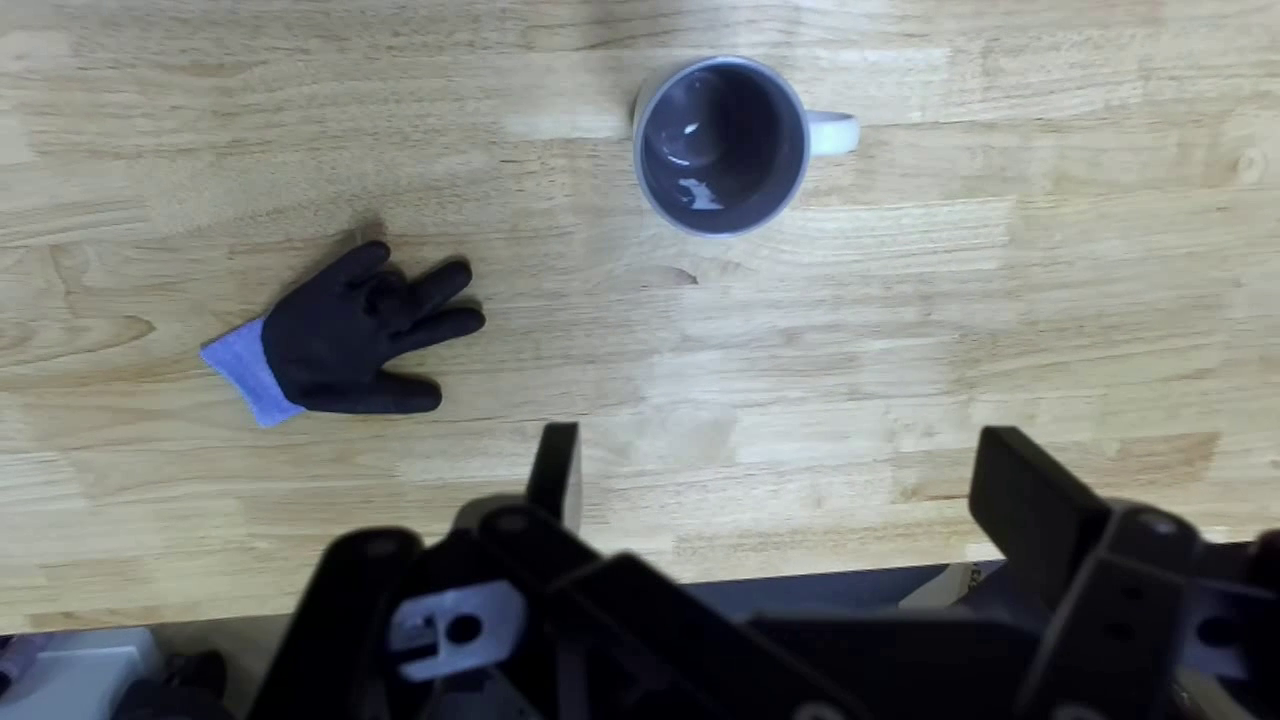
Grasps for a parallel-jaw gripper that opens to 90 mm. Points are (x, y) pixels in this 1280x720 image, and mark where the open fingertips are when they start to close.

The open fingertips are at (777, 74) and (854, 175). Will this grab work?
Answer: No

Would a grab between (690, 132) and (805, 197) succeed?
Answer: Yes

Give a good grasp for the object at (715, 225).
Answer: [[667, 231], [814, 141]]

